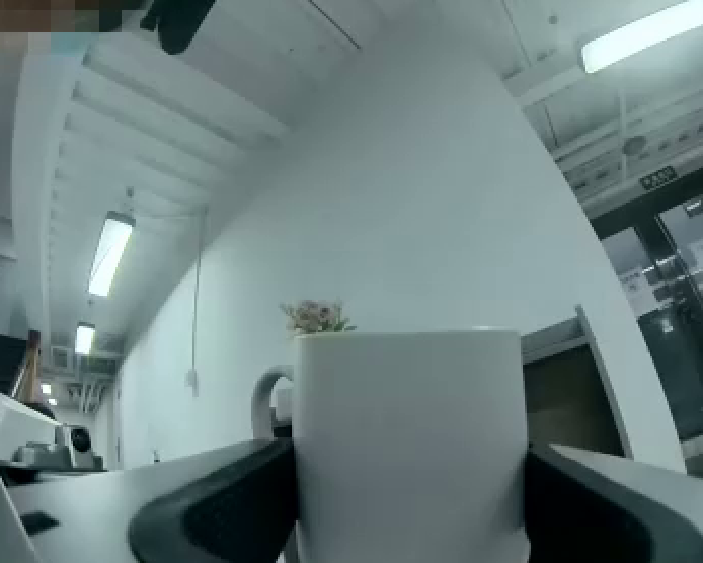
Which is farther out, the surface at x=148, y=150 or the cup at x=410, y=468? The surface at x=148, y=150.
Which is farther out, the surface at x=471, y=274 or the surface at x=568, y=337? The surface at x=471, y=274.
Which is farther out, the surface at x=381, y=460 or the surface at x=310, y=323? The surface at x=310, y=323.
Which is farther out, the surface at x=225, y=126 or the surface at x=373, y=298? The surface at x=225, y=126.
